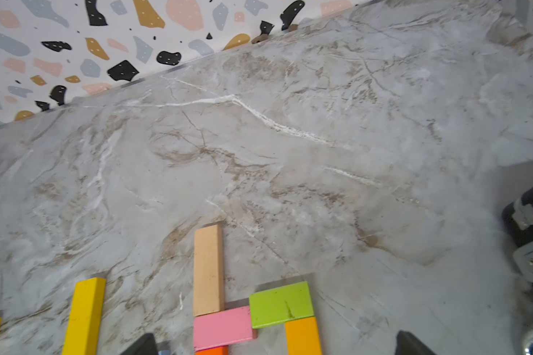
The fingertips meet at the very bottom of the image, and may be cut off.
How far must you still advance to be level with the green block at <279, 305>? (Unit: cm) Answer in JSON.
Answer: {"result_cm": 10.7}
